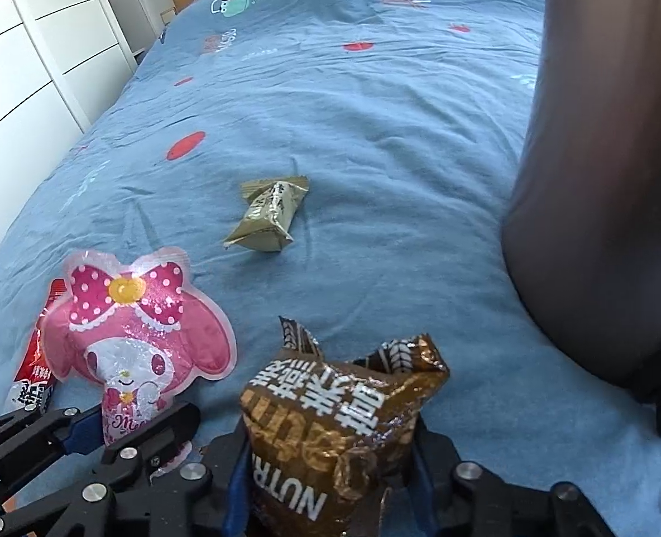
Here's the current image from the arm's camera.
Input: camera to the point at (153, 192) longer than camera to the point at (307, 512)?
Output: yes
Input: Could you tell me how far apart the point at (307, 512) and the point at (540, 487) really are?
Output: 82 mm
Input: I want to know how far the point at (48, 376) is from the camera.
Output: 160 mm
